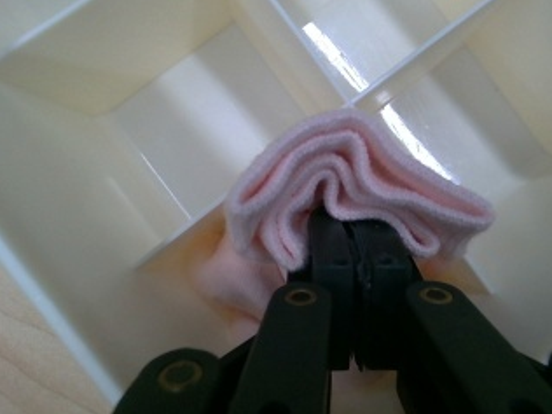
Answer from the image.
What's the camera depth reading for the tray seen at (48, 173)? The depth is 90 millimetres.
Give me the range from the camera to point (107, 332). The depth is 70 millimetres.
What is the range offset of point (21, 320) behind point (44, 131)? Around 41 millimetres, I think.
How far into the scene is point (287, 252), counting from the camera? About 81 millimetres from the camera.
